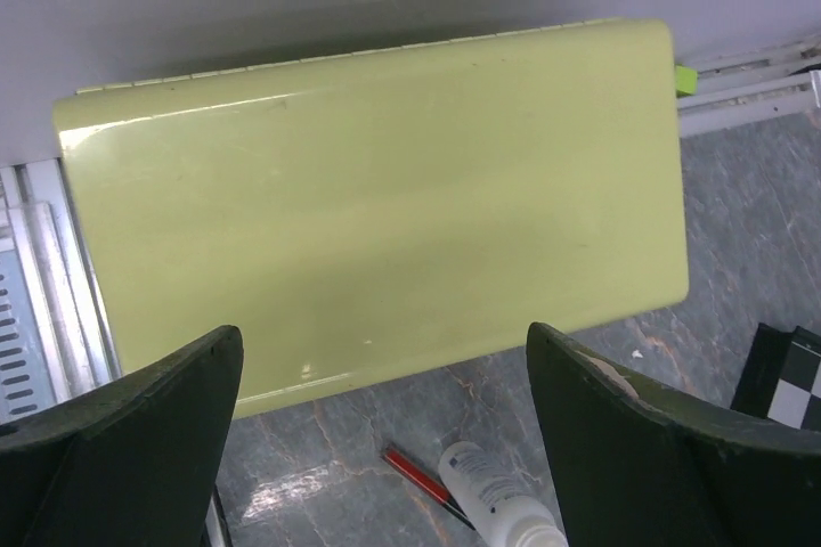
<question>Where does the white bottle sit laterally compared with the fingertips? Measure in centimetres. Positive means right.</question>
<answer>7.6</answer>
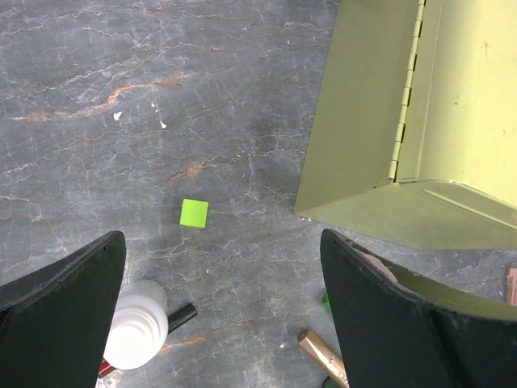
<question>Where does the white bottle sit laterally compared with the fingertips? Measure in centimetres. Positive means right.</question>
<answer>-4.7</answer>
